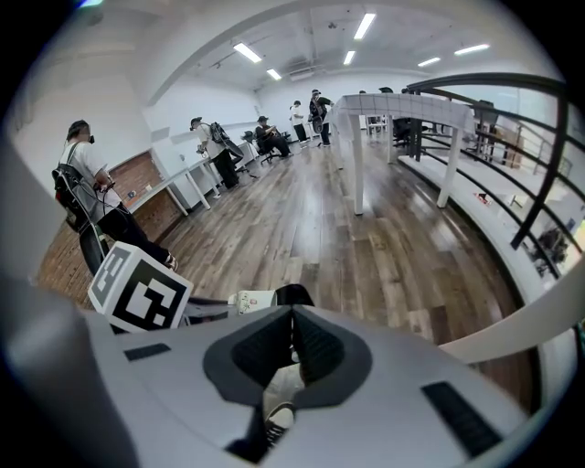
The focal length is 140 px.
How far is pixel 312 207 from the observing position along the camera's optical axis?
1.199 m

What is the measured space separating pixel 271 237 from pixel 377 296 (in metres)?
0.802

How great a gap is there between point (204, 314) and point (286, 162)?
3.360 m

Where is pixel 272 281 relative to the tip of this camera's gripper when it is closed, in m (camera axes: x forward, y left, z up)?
(0.653, 0.111, -0.190)

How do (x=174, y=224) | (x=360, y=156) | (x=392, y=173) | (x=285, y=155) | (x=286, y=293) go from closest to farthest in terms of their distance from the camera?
(x=286, y=293)
(x=360, y=156)
(x=392, y=173)
(x=174, y=224)
(x=285, y=155)

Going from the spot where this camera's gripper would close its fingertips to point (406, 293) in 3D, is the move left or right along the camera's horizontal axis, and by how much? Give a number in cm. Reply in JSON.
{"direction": "right", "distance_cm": 50.9}

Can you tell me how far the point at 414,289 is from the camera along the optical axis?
49.2 cm

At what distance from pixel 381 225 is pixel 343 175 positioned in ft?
3.349

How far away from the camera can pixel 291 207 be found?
4.324 feet

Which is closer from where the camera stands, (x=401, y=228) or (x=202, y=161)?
(x=401, y=228)

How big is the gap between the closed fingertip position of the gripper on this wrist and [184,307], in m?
0.096

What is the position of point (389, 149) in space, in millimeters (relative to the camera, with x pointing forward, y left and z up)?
(1422, -1265, 1181)

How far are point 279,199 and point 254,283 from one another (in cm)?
102.0

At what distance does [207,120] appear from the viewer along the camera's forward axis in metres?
2.546

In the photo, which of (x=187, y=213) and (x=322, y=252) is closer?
(x=322, y=252)

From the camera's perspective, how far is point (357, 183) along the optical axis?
79.7cm

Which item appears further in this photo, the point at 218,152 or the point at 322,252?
the point at 218,152

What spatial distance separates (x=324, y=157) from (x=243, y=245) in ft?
7.508

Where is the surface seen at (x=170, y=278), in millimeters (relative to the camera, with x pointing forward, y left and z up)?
(98, 111, -35)

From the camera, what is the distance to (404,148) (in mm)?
1912

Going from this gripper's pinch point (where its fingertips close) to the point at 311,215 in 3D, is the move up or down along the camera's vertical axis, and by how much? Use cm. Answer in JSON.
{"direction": "up", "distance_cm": 24.8}

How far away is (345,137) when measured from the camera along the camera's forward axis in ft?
1.956

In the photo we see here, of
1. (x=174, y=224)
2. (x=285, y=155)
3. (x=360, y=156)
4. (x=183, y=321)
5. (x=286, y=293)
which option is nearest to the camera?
(x=183, y=321)

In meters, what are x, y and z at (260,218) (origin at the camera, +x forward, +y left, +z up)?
(1.318, 0.327, 0.195)

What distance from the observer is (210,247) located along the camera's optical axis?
1.222m

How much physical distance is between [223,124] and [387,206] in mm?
4610

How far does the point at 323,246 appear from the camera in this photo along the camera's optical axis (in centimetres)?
84.7
